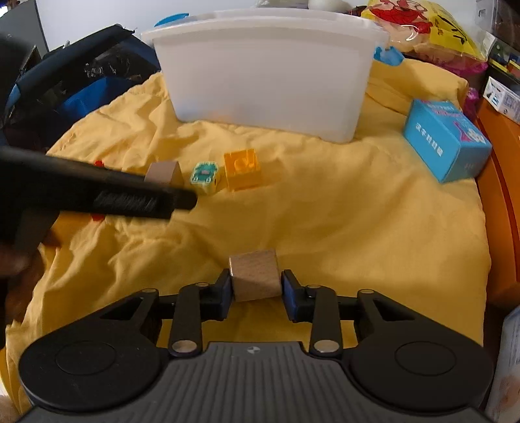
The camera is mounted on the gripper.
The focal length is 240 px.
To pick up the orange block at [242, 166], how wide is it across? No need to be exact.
3 cm wide.

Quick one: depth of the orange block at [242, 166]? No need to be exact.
22 cm, roughly.

